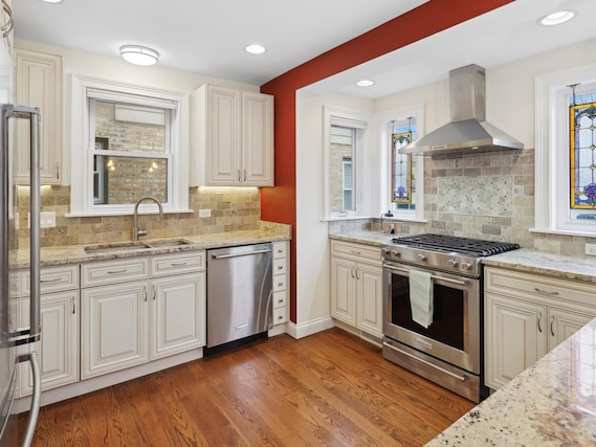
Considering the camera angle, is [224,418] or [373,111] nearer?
[224,418]

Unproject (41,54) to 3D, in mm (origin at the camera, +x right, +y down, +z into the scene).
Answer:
(-1787, -1175, 2646)

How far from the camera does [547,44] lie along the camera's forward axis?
8.76 ft

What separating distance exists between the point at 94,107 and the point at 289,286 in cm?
232

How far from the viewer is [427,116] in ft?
12.0

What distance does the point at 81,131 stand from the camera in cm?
303

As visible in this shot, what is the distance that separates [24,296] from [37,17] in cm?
178

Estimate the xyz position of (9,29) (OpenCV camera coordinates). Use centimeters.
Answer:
(-101, -68, 133)

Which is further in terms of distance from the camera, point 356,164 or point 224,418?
point 356,164

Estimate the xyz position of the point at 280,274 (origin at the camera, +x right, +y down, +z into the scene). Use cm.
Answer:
(-17, 49, 359)

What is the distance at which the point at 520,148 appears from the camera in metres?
2.89

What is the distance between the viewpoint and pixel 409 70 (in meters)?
3.23

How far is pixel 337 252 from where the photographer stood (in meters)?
3.73

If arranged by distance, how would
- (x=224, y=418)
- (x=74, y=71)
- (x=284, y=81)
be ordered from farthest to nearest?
(x=284, y=81)
(x=74, y=71)
(x=224, y=418)

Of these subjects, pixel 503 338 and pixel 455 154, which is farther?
pixel 455 154

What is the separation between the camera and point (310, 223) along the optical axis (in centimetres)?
364

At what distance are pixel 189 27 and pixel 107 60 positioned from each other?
98cm

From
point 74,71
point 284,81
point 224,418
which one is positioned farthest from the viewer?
point 284,81

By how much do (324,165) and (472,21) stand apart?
1893 millimetres

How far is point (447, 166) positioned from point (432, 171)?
173 millimetres

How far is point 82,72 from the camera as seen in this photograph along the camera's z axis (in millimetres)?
3014

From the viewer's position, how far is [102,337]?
2663 millimetres

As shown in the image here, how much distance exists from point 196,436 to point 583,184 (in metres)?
3.15
